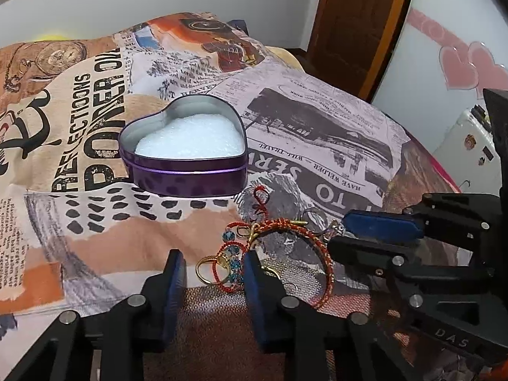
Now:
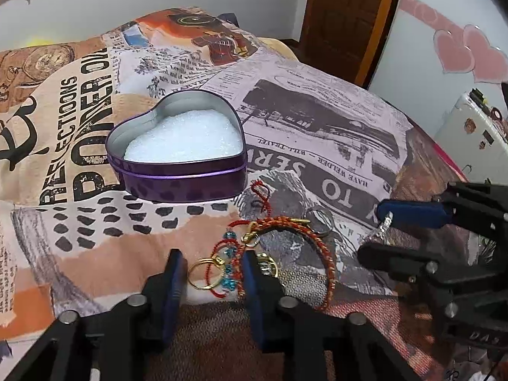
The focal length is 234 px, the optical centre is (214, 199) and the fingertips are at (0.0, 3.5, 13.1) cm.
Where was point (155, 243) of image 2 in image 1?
[159, 229]
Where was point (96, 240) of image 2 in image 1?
[106, 225]
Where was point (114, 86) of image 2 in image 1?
[127, 86]
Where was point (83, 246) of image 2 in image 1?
[93, 230]
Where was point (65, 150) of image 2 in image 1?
[78, 143]
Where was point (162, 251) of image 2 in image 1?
[166, 238]
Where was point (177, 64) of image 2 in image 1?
[187, 69]
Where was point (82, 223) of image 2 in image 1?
[93, 210]
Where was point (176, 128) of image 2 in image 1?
[183, 129]
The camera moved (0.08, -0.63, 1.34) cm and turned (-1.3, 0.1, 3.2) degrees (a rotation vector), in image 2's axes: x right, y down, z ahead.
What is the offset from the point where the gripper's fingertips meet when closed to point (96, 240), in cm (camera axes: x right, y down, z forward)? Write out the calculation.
Same point in image 1: (106, 225)
Lens distortion: too large to triangulate
Estimated depth ~ 11.8 cm
Right of the camera ~ -6.6 cm
Down from the camera ~ 2.3 cm
From the fingertips = (right, down, depth) - fingertips = (-6.6, 2.3, 11.8) - (0.0, 3.5, 13.1) = (-6.6, -1.2, -1.3) cm
If I closed now, would that point be between the fingertips? no
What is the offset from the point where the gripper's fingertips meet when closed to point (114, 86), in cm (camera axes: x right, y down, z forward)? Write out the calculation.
Same point in image 1: (127, 86)
Lens distortion: too large to triangulate
Estimated depth ~ 22.6 cm
Right of the camera ~ -11.4 cm
Down from the camera ~ -12.8 cm
From the fingertips = (right, down, depth) - fingertips = (-11.4, -12.8, 22.6) - (0.0, 3.5, 13.1) = (-11.4, -16.3, 9.5) cm
If I closed now, would that point be between the fingertips? no
